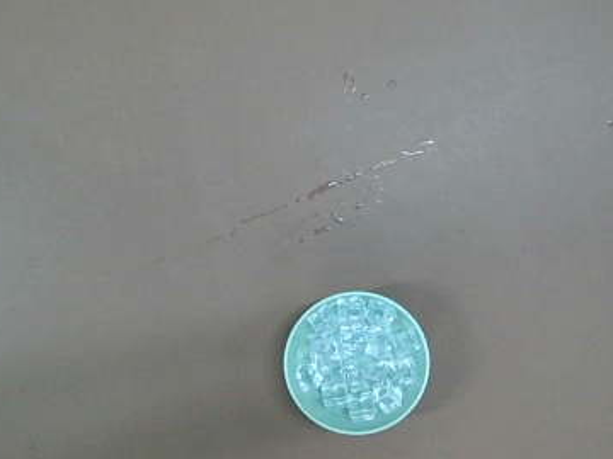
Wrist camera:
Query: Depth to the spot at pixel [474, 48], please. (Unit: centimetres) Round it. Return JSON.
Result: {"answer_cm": 63}
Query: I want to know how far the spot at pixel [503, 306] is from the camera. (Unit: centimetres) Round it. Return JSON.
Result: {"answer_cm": 64}
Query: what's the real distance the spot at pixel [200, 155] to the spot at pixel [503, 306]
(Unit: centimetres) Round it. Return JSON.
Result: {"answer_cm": 33}
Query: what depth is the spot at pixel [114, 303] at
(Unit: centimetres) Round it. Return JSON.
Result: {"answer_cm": 68}
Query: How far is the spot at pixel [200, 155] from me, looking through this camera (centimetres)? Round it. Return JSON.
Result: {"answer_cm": 66}
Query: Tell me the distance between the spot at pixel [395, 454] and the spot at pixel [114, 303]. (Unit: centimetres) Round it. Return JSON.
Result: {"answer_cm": 32}
